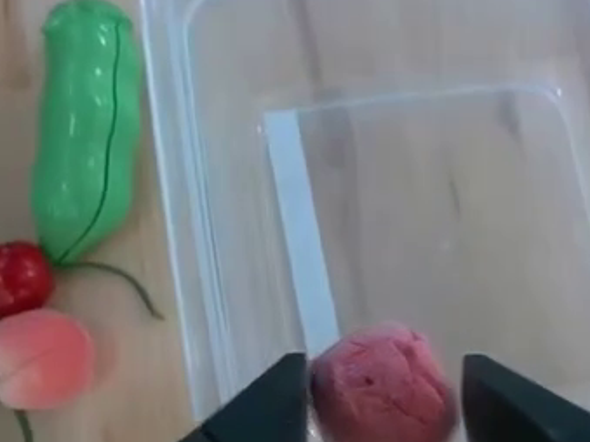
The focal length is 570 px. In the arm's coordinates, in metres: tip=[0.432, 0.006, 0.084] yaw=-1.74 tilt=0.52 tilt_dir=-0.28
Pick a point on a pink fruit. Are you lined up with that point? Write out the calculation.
Pink fruit: pixel (37, 345)
Spot straight below the gripper: (401, 381)
Error right in the picture ≈ -0.097 m
Error up in the picture ≈ 0.010 m
Picture right, in the arm's axes = (cos(yaw), sin(yaw)) = (cos(-1.74), sin(-1.74)) = (-0.168, -0.986)
Picture up, in the arm's axes = (-sin(yaw), cos(yaw)) = (0.986, -0.168)
Move = error right × picture right + error up × picture up = -0.097 × (-0.168, -0.986) + 0.010 × (0.986, -0.168) = (0.026, 0.094) m
Target = tip + move = (0.432, 0.006) + (0.026, 0.094) = (0.458, 0.100) m
Length of the move = √(0.026² + 0.094²) = 0.098 m
Lined up (within 0.02 m)? 0.098 ≥ 0.02, so no
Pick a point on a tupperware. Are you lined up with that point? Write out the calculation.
Tupperware: pixel (484, 155)
Spot straight below the gripper: (401, 381)
Error right in the picture ≈ 0.047 m
Error up in the picture ≈ 0.082 m
Picture right, in the arm's axes = (cos(yaw), sin(yaw)) = (cos(-1.74), sin(-1.74)) = (-0.168, -0.986)
Picture up, in the arm's axes = (-sin(yaw), cos(yaw)) = (0.986, -0.168)
Move = error right × picture right + error up × picture up = 0.047 × (-0.168, -0.986) + 0.082 × (0.986, -0.168) = (0.073, -0.060) m
Target = tip + move = (0.432, 0.006) + (0.073, -0.060) = (0.505, -0.054) m
Length of the move = √(0.073² + (-0.060)²) = 0.094 m
Lined up (within 0.02 m)? 0.094 ≥ 0.02, so no
